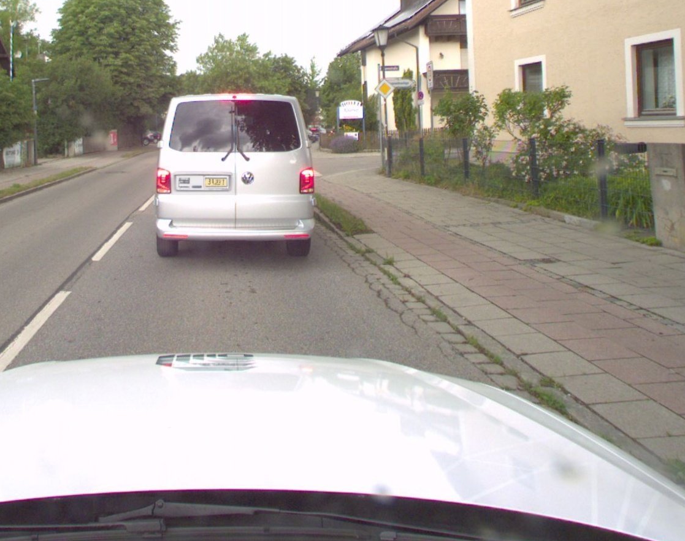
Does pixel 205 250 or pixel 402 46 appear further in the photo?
pixel 402 46

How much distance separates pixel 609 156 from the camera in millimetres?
10519

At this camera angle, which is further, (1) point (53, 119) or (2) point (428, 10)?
(2) point (428, 10)

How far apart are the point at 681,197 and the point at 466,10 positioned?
1211cm

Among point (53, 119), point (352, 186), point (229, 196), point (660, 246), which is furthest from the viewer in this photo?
point (53, 119)

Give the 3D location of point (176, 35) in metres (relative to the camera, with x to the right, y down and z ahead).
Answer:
(-13.54, -18.84, 45.45)

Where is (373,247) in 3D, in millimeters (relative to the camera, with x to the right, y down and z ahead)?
(333, -303, 7986)

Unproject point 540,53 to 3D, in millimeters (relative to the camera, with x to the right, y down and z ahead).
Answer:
(4593, -5101, 14906)

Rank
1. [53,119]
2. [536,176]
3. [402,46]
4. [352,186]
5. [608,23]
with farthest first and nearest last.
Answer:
[402,46] > [53,119] > [352,186] > [608,23] > [536,176]

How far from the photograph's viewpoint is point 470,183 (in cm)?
1248

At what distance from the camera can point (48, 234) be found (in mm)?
8222

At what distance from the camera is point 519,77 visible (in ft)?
52.1

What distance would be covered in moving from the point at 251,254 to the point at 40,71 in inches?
1247

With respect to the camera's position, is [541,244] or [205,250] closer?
[205,250]

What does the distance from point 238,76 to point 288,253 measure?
71.5 meters

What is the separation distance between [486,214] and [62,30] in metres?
42.0

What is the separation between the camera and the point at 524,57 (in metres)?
15.5

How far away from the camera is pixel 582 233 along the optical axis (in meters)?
8.51

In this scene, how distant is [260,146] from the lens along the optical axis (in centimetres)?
643

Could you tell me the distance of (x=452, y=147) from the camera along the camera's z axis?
609 inches

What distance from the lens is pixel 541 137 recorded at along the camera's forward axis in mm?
11198

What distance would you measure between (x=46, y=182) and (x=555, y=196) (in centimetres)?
1275

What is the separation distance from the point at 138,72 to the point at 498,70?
32.4 m
